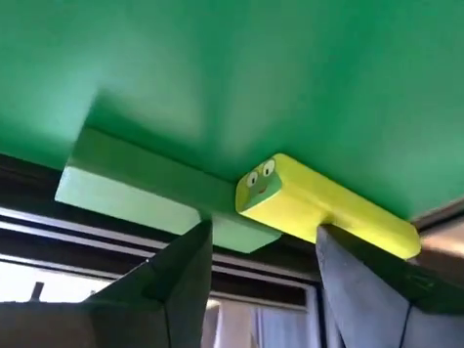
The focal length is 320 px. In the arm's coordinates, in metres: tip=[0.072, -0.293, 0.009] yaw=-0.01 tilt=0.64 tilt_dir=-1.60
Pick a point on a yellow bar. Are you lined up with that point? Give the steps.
Yellow bar: at (324, 206)
Going straight down, the gripper lands at: (266, 227)
Offset right in the image: about 0.018 m
Offset up in the image: about 0.012 m
Image right, in the arm's axes = (cos(yaw), sin(yaw)) = (cos(-0.01), sin(-0.01)) = (1.000, -0.010)
Image up, in the arm's axes = (-sin(yaw), cos(yaw)) = (0.010, 1.000)
Move = offset right * image right + offset up * image up = 0.018 * (1.000, -0.010) + 0.012 * (0.010, 1.000) = (0.018, 0.012) m
New position = tip + move = (0.072, -0.293) + (0.018, 0.012) = (0.090, -0.281) m
Length of the move = sqrt(0.018^2 + 0.012^2) = 0.022 m
Lined up (within 0.02 m)? 0.022 >= 0.02, so no
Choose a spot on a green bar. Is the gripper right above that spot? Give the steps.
Green bar: at (157, 194)
Going straight down, the gripper lands at: (266, 227)
Offset right in the image: about -0.034 m
Offset up in the image: about 0.019 m
Image right, in the arm's axes = (cos(yaw), sin(yaw)) = (cos(-0.01), sin(-0.01)) = (1.000, -0.010)
Image up, in the arm's axes = (-sin(yaw), cos(yaw)) = (0.010, 1.000)
Move = offset right * image right + offset up * image up = -0.034 * (1.000, -0.010) + 0.019 * (0.010, 1.000) = (-0.034, 0.019) m
New position = tip + move = (0.072, -0.293) + (-0.034, 0.019) = (0.038, -0.274) m
Length of the move = sqrt((-0.034)^2 + 0.019^2) = 0.039 m
Lined up (within 0.02 m)? 0.039 >= 0.02, so no
